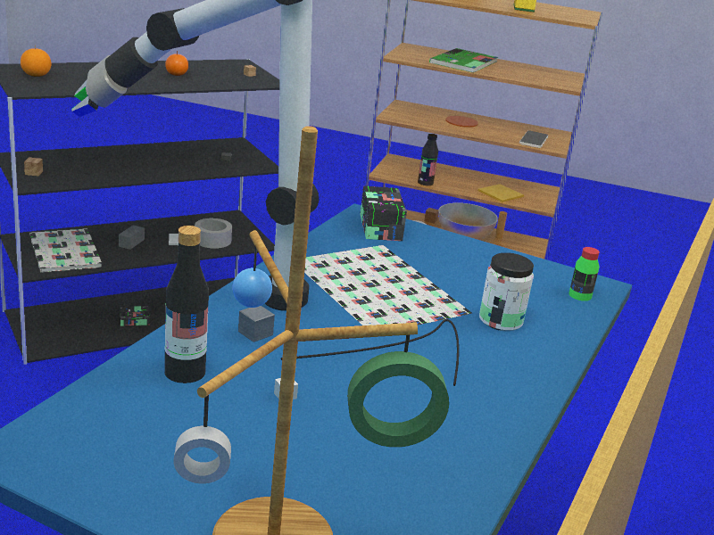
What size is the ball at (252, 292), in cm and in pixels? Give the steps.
True size ≈ 4.1 cm
Opposite edges: (252, 268), (252, 307)
Apparent size = 307 - 268 = 39 px
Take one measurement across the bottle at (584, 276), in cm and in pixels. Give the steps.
True size ≈ 10.2 cm
Opposite edges: (579, 300), (591, 248)
Apparent size = √((591 - 579)² + (300 - 248)²) = 53 px
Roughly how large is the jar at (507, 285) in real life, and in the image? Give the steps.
True size ≈ 13.4 cm
Opposite edges: (499, 330), (514, 253)
Apparent size = √((514 - 499)² + (330 - 253)²) = 78 px
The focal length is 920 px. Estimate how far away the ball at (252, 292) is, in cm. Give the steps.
Distance = focal length · true size / apparent size = 920 · 4.1 / 39 = 96.7 cm
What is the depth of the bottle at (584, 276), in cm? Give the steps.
Distance = focal length · true size / apparent size = 920 · 10.2 / 53 = 177.1 cm
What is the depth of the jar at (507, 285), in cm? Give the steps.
Distance = focal length · true size / apparent size = 920 · 13.4 / 78 = 158.1 cm
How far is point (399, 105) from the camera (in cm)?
301.9
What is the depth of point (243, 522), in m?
1.072
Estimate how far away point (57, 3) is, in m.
4.774
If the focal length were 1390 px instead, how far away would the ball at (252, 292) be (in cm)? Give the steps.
Distance = focal length · true size / apparent size = 1390 · 4.1 / 39 = 146.1 cm
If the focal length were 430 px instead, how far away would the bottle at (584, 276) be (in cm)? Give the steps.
Distance = focal length · true size / apparent size = 430 · 10.2 / 53 = 82.8 cm
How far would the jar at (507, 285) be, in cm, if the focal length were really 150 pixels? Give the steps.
Distance = focal length · true size / apparent size = 150 · 13.4 / 78 = 25.8 cm
